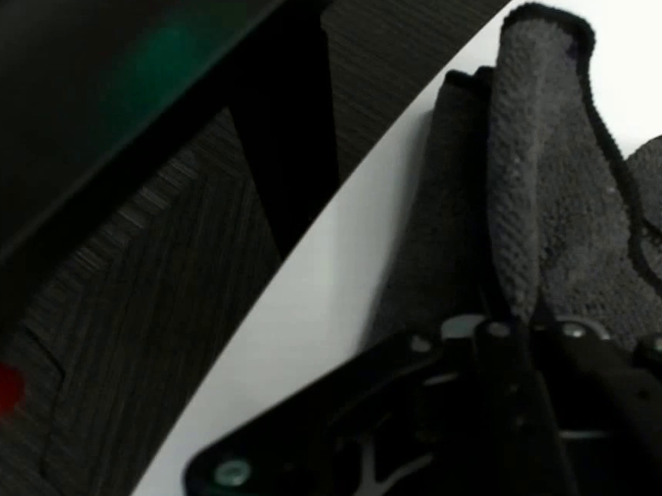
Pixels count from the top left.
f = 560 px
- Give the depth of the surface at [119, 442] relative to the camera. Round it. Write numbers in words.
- ninety-four centimetres
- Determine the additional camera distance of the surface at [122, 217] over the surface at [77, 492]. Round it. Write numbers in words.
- twenty centimetres
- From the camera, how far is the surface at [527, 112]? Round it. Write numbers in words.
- fifteen centimetres
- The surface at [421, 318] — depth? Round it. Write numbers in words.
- seventeen centimetres
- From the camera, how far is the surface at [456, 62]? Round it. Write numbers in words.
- twenty-five centimetres
